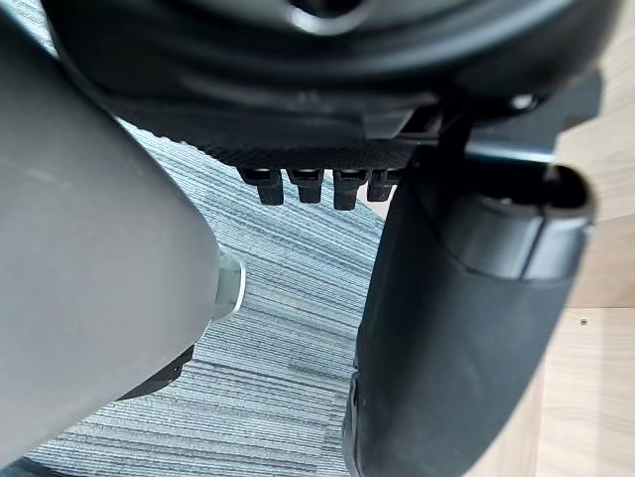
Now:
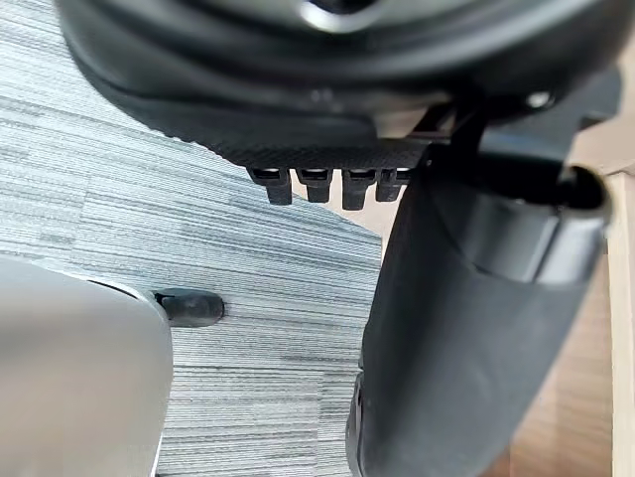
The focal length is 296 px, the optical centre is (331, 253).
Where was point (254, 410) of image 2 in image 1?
[247, 426]
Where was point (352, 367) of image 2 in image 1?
hidden
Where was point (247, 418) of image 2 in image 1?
[238, 435]
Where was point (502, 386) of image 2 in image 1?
moved
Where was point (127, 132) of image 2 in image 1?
hidden
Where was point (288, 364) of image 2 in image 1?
[294, 375]
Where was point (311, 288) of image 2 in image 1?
[334, 292]
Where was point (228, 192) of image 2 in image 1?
hidden
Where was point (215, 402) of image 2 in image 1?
[203, 408]
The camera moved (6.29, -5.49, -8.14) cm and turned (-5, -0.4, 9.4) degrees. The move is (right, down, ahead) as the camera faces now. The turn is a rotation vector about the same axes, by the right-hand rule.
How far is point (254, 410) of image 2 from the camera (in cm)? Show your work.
Match in image 1: (247, 426)
Lens distortion: small
Corrected for the turn = (247, 426) rotated by (5, 0.4, -9.4) degrees = (279, 403)
Shift in x = 279 - 254 = 25 px
Pixels from centre = 279 - 331 = -52 px
Depth = (focal length * move right - pixels from centre * move ahead) / shift = (296 * 6.29 - (-52) * (-8.14)) / 25 = (1861.84 - 423.28) / 25 = 1438.56 / 25 = 57.5 cm
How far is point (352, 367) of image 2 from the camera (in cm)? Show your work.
Match in image 1: hidden, so can't triangulate
Depth by eye: about 67.0 cm
